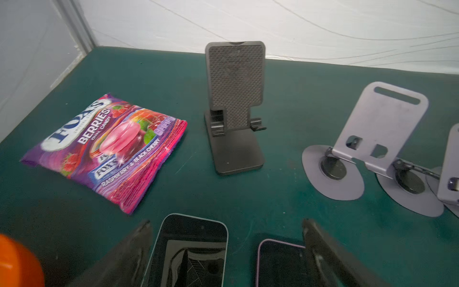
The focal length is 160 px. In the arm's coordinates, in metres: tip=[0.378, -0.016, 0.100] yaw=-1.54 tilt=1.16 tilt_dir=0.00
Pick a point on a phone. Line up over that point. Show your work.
Phone: at (188, 255)
Spot straight below the gripper: (218, 252)
Offset right in the image ≈ -0.029 m
Offset up in the image ≈ -0.002 m
Image right, in the arm's axes = (cos(yaw), sin(yaw)) = (cos(-1.54), sin(-1.54)) = (0.031, -1.000)
Image up, in the arm's axes = (-sin(yaw), cos(yaw)) = (1.000, 0.031)
Move = offset right * image right + offset up * image up = -0.029 * (0.031, -1.000) + (-0.002) * (1.000, 0.031) = (-0.003, 0.029) m
Goal = tip + move = (0.378, -0.016) + (-0.003, 0.029) = (0.375, 0.013) m
Distance to move = sqrt((-0.003)^2 + 0.029^2) = 0.029 m
Lined up before the move (within 0.02 m)? 0.029 >= 0.02, so no
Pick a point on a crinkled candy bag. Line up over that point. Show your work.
Crinkled candy bag: at (110, 148)
Spot straight below the gripper: (218, 252)
Offset right in the image ≈ -0.136 m
Offset up in the image ≈ 0.099 m
Image right, in the arm's axes = (cos(yaw), sin(yaw)) = (cos(-1.54), sin(-1.54)) = (0.031, -1.000)
Image up, in the arm's axes = (-sin(yaw), cos(yaw)) = (1.000, 0.031)
Move = offset right * image right + offset up * image up = -0.136 * (0.031, -1.000) + 0.099 * (1.000, 0.031) = (0.095, 0.139) m
Goal = tip + move = (0.378, -0.016) + (0.095, 0.139) = (0.473, 0.123) m
Distance to move = sqrt(0.095^2 + 0.139^2) = 0.168 m
Lined up before the move (within 0.02 m)? 0.168 >= 0.02, so no
